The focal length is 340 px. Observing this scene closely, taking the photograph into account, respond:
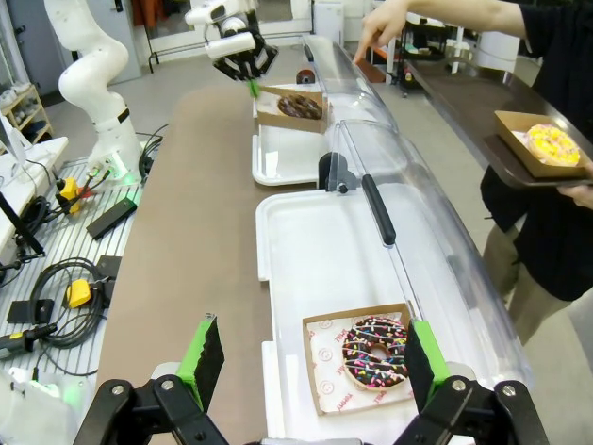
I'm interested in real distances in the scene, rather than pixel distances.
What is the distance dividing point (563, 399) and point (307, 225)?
1470 mm

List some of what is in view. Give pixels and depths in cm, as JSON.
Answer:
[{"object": "sprinkled donut", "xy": [375, 353], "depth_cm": 38.5}]

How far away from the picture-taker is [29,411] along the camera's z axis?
0.36 m

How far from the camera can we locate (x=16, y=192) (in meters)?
0.87

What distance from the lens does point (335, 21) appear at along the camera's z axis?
3519mm

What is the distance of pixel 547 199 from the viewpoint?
52.0cm

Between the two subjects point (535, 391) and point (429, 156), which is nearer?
point (535, 391)

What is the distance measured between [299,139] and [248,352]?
50.1 cm

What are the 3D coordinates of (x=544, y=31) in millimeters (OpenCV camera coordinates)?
(473, -368, 453)

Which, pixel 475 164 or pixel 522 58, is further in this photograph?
pixel 522 58

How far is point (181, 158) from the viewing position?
76.1cm

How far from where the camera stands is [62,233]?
2.669 ft

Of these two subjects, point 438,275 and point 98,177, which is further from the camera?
point 98,177

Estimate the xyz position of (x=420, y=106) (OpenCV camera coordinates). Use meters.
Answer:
(1.075, -1.018, 2.737)

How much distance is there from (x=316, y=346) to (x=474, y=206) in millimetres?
1790

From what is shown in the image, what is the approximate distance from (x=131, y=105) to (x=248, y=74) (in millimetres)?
3039

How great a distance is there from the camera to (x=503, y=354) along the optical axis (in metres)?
0.38

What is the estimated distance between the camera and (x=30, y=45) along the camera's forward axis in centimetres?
324.8
